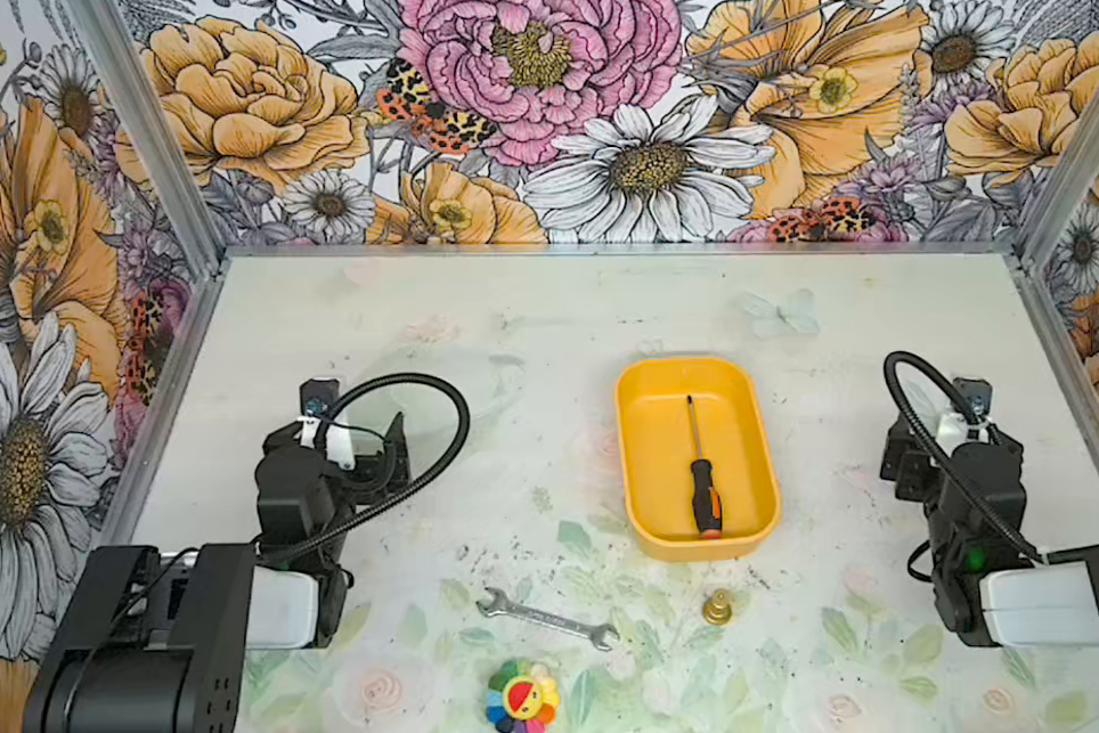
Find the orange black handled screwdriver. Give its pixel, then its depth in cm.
(708, 511), 94.7 cm
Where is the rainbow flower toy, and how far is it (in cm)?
(520, 691), 83.6 cm
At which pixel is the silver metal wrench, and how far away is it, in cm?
(499, 607), 90.3 cm
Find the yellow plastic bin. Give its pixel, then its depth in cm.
(733, 421), 105.6 cm
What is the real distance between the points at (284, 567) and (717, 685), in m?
0.431
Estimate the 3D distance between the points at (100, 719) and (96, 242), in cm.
70.6
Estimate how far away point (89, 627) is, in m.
0.483
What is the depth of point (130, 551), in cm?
52.1
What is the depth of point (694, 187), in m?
1.201
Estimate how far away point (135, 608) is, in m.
0.532
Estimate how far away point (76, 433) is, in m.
0.963
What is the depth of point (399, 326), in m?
1.152
